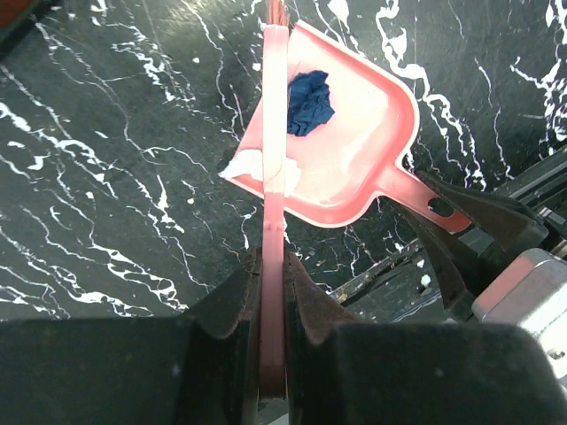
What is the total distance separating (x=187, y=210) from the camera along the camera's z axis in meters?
0.338

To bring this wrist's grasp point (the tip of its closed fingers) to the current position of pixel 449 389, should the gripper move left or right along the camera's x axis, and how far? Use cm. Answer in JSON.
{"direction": "right", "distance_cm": 1.7}

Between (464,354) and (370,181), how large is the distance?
28.9cm

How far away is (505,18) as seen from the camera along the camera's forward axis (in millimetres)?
298

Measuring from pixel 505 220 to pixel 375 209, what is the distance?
16.9 centimetres

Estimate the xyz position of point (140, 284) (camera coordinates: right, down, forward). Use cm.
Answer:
(-14.7, 7.4, 37.1)

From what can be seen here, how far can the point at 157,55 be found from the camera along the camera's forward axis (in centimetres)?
27.1

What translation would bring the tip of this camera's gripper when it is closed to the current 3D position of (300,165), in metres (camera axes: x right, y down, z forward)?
(0.024, -0.065, 0.174)

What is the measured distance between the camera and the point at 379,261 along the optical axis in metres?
0.408

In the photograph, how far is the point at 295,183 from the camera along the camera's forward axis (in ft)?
1.075

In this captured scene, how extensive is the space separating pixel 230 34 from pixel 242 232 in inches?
7.21

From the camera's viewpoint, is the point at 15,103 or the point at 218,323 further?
the point at 15,103

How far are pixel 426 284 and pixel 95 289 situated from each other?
39.1cm

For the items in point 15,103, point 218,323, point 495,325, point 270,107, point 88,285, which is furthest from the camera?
point 88,285

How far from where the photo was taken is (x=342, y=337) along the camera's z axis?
39 mm

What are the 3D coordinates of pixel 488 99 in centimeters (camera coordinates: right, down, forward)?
(20.4, -11.2, 33.2)

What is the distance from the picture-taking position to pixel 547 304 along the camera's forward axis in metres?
0.136

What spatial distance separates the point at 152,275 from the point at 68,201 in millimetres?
110

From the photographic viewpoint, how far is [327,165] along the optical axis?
1.065 ft

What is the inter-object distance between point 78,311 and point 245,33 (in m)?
0.330

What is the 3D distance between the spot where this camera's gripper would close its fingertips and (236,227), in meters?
0.210

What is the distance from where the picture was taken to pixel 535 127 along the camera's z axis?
1.160 feet

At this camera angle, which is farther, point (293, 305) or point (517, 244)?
point (517, 244)

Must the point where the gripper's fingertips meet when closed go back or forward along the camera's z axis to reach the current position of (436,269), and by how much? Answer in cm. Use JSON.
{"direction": "forward", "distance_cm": 9.8}

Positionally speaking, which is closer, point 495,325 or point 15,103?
point 495,325

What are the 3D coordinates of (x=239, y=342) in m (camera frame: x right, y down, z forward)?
(-0.007, 0.024, 0.065)

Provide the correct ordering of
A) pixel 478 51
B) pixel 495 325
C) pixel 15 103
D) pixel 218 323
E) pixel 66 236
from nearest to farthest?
pixel 495 325 < pixel 218 323 < pixel 15 103 < pixel 478 51 < pixel 66 236
